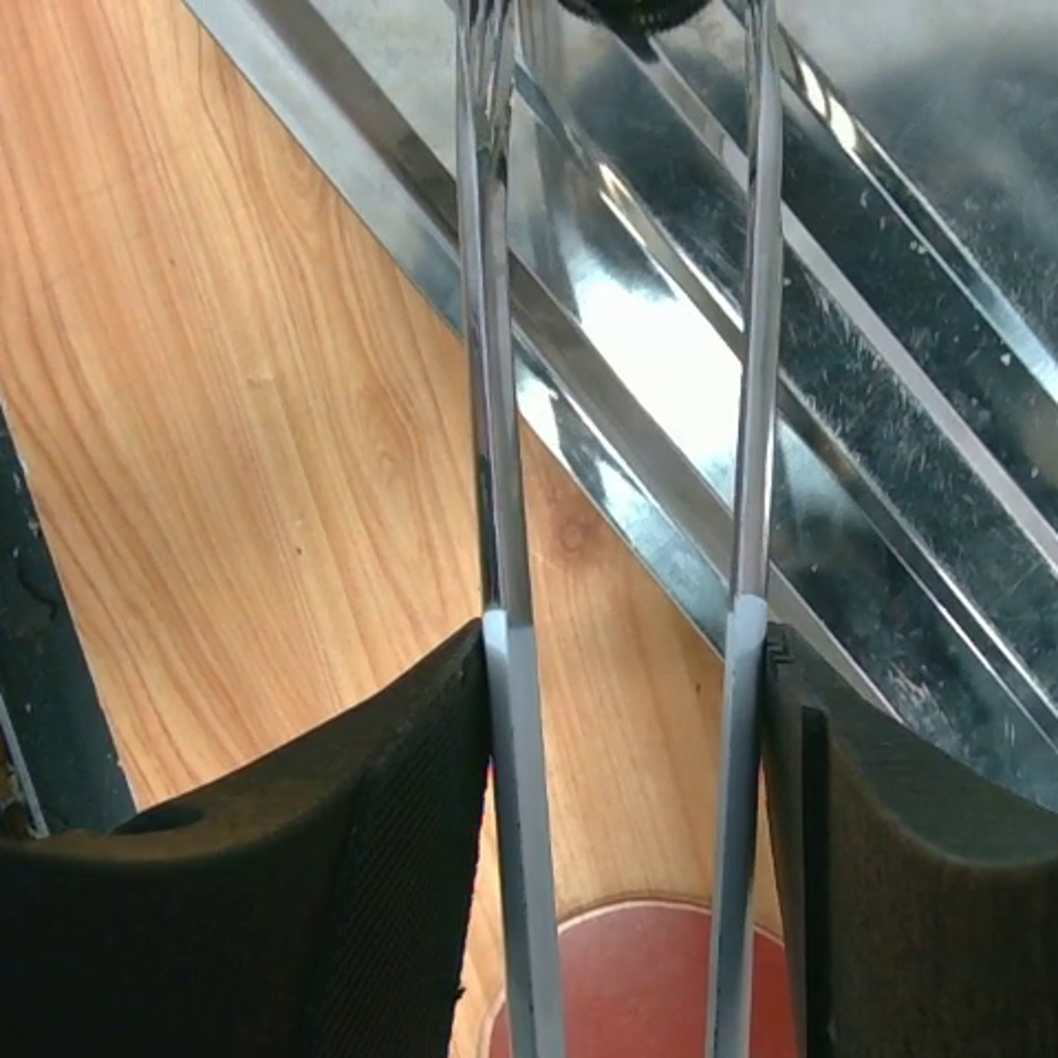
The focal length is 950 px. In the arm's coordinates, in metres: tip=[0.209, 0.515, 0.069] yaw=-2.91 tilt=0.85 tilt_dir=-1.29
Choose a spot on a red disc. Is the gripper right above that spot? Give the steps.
Red disc: pixel (635, 946)
Spot straight below the gripper: (657, 612)
Error right in the picture ≈ -0.006 m
Error up in the picture ≈ -0.073 m
Picture right, in the arm's axes = (cos(yaw), sin(yaw)) = (cos(-2.91), sin(-2.91)) = (-0.973, -0.230)
Picture up, in the arm's axes = (-sin(yaw), cos(yaw)) = (0.230, -0.973)
Move = error right * picture right + error up * picture up = -0.006 * (-0.973, -0.230) + (-0.073) * (0.230, -0.973) = (-0.011, 0.072) m
Goal = tip + move = (0.209, 0.515) + (-0.011, 0.072) = (0.198, 0.587) m
Distance to move = sqrt((-0.011)^2 + 0.072^2) = 0.073 m
Lined up (within 0.02 m)? 0.073 >= 0.02, so no
